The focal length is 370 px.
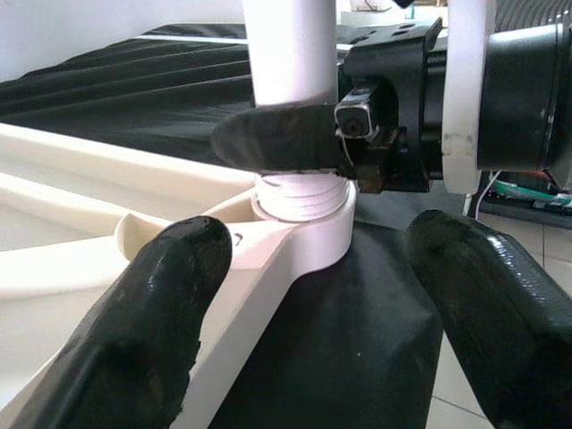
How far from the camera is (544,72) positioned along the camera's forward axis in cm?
9.8

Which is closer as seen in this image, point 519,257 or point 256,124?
point 519,257

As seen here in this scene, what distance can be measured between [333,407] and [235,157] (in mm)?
115

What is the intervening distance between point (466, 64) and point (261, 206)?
117 mm

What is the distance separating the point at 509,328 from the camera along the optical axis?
0.206 ft

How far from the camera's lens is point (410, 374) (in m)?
0.164

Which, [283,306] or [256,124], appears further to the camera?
[283,306]

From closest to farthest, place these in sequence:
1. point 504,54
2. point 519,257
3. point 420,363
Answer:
point 519,257 → point 504,54 → point 420,363

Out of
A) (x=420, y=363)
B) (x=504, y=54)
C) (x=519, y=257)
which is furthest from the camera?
(x=420, y=363)

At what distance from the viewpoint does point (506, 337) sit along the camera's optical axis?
64 millimetres

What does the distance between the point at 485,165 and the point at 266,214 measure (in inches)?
4.24

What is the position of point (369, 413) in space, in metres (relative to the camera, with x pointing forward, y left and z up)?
(0.153, -0.032, -0.084)

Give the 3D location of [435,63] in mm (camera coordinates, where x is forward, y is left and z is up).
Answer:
(109, -43, 45)

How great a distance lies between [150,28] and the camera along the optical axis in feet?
2.899

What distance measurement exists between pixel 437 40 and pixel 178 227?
0.099 m

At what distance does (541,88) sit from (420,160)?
0.038m

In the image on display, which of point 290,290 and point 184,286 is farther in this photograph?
point 290,290

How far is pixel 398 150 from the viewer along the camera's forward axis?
0.406 ft

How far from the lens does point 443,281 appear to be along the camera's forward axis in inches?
3.14

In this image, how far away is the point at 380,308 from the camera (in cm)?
19.5

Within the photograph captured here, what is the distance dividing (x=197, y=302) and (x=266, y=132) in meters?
0.078

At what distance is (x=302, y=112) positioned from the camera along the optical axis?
128 mm

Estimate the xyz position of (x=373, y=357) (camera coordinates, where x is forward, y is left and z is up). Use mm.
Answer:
(173, -38, -68)
